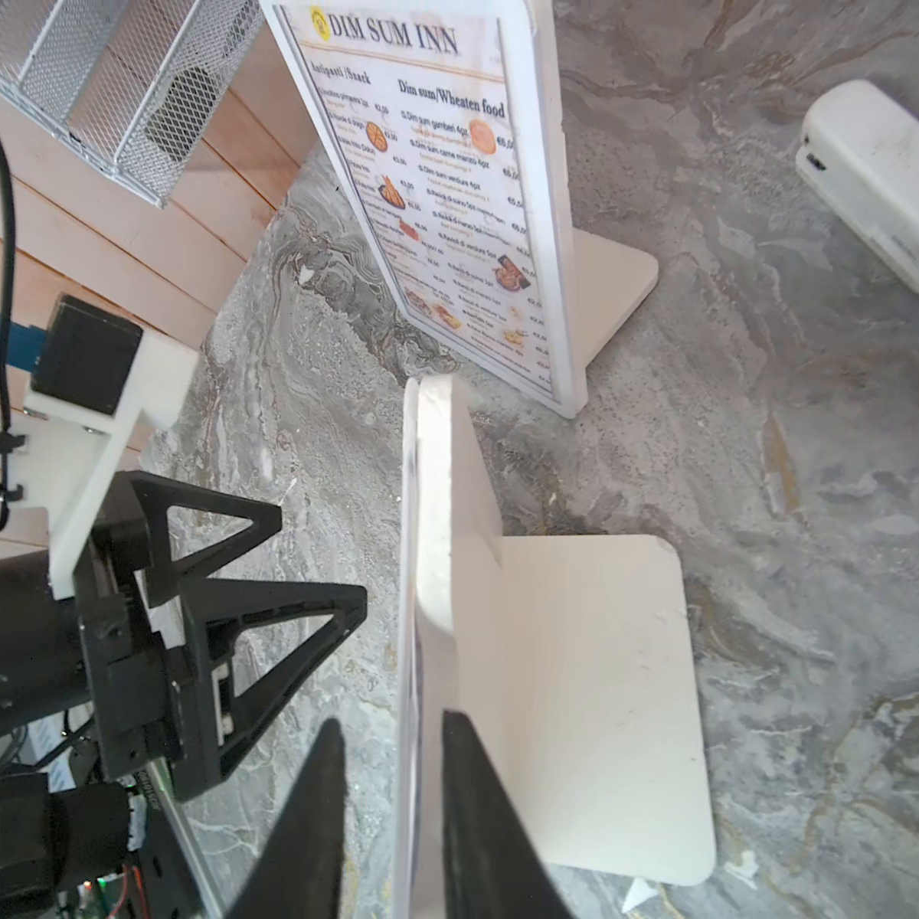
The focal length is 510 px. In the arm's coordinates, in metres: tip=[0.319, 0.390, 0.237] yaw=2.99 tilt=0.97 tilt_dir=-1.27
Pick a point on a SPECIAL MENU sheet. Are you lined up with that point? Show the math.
SPECIAL MENU sheet: at (405, 74)
Spot straight below the gripper: (626, 697)
Error right in the image ≈ -0.019 m
Error up in the image ≈ 0.221 m
Image right, in the arm's axes = (cos(yaw), sin(yaw)) = (cos(2.99), sin(2.99)) = (-0.989, 0.151)
Image up, in the arm's axes = (-sin(yaw), cos(yaw)) = (-0.151, -0.989)
Move = error right · image right + error up · image up = -0.019 · (-0.989, 0.151) + 0.221 · (-0.151, -0.989) = (-0.015, -0.221) m
Target = tip + move = (0.319, 0.390) + (-0.015, -0.221) = (0.304, 0.169) m
Length of the move = √((-0.015)² + (-0.221)²) = 0.222 m
Lined up (within 0.02 m)? 0.222 ≥ 0.02, so no
